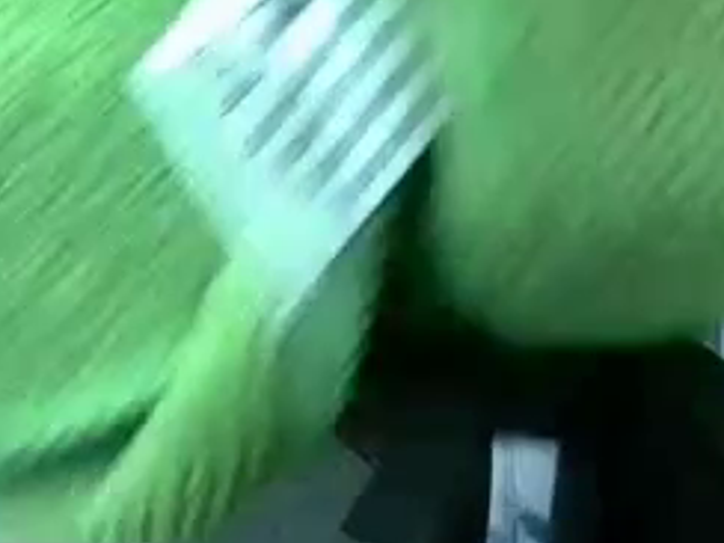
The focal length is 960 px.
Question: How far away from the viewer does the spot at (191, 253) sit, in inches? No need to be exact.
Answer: 3 inches

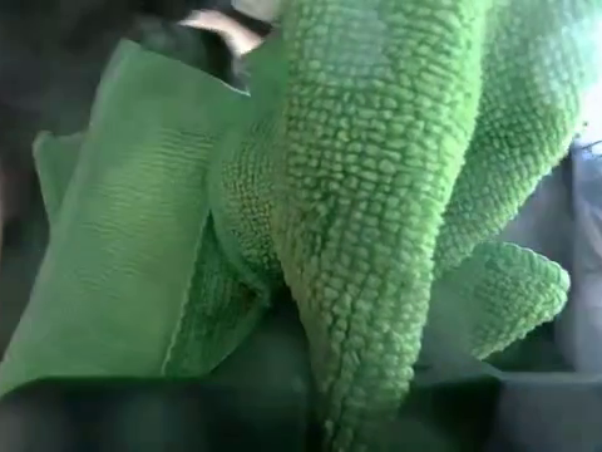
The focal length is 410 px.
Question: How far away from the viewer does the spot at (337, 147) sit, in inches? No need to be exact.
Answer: 3 inches

